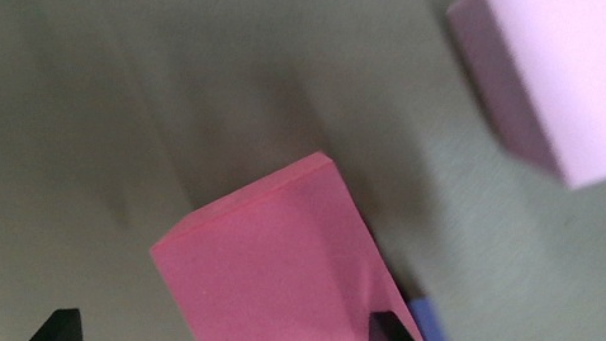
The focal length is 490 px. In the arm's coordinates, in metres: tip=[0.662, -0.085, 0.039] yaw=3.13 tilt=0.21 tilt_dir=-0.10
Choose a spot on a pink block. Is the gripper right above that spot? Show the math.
Pink block: pixel (275, 273)
Spot straight below the gripper: (227, 313)
Offset right in the picture ≈ 0.019 m
Offset up in the picture ≈ 0.020 m
Picture right, in the arm's axes = (cos(yaw), sin(yaw)) = (cos(3.13), sin(3.13)) = (-1.000, 0.012)
Picture up, in the arm's axes = (-sin(yaw), cos(yaw)) = (-0.012, -1.000)
Move = offset right × picture right + offset up × picture up = 0.019 × (-1.000, 0.012) + 0.020 × (-0.012, -1.000) = (-0.019, -0.020) m
Goal = tip + move = (0.662, -0.085) + (-0.019, -0.020) = (0.643, -0.105) m
Distance to move = √((-0.019)² + (-0.020)²) = 0.028 m
Lined up (within 0.02 m)? 0.028 ≥ 0.02, so no
